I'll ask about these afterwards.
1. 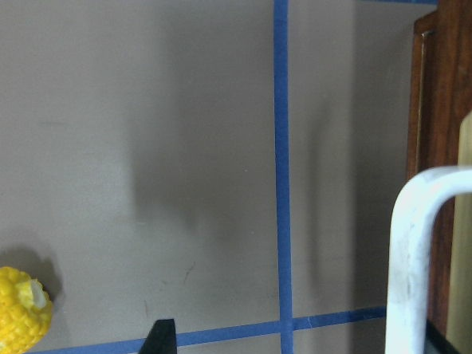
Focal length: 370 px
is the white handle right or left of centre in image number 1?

right

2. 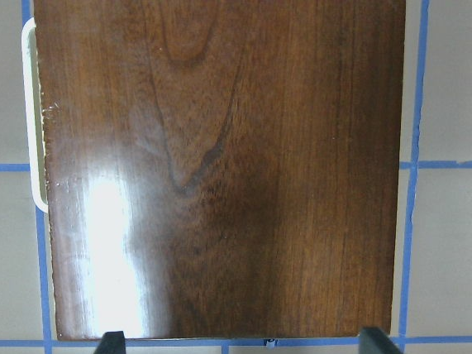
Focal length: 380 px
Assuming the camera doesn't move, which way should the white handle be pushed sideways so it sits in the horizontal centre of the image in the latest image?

right

